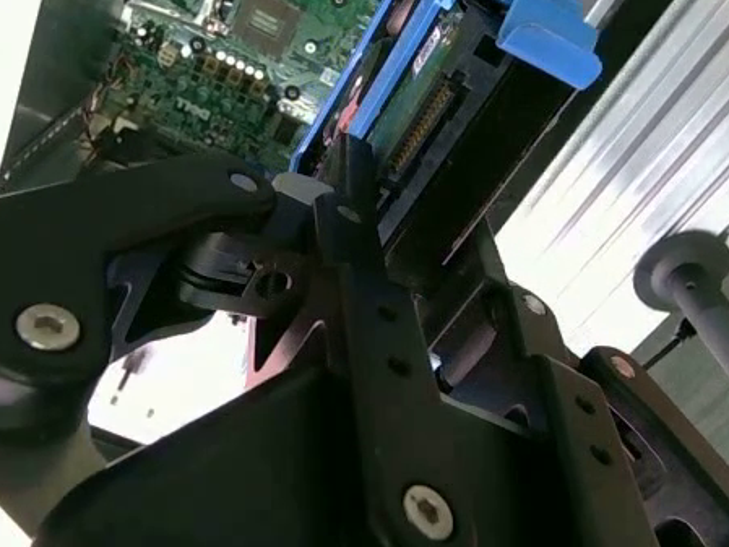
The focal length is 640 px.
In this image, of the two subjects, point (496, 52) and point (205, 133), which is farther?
point (205, 133)

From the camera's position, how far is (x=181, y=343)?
24.54 inches

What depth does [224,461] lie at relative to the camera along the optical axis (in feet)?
0.22

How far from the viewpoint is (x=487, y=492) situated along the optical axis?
0.265ft

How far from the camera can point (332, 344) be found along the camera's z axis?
8.8cm

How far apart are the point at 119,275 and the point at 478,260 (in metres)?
0.07

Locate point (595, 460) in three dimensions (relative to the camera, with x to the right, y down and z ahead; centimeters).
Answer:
(3.0, 2.4, 8.6)

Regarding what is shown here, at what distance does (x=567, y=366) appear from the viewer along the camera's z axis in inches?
4.45

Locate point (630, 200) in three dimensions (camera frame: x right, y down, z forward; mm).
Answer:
(218, -60, 528)

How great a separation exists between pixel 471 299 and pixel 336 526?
0.238 feet

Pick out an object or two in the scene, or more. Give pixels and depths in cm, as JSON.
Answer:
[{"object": "metal body there", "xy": [349, 193], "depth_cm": 12.6}]

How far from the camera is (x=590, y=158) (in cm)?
50.7

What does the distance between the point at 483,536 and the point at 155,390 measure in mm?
637

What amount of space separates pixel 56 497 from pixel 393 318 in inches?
1.90

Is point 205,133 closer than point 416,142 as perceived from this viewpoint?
No

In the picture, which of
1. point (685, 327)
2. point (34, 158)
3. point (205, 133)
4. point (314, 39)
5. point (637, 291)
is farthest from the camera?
point (637, 291)

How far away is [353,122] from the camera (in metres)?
0.17

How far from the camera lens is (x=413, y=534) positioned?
64mm
